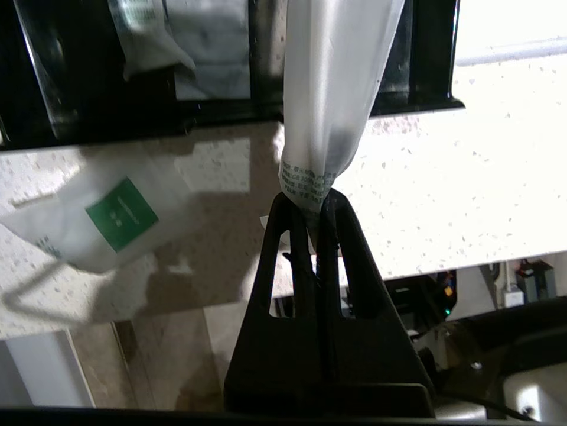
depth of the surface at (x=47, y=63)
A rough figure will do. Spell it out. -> nineteen centimetres
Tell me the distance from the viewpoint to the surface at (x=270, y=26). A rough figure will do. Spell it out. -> nineteen centimetres
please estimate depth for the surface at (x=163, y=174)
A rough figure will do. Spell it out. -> twenty-one centimetres
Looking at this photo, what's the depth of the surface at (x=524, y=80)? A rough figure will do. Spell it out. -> twenty-two centimetres
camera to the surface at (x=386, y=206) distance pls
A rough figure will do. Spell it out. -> twenty-four centimetres
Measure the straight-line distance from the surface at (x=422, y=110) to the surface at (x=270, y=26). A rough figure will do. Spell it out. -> nine centimetres
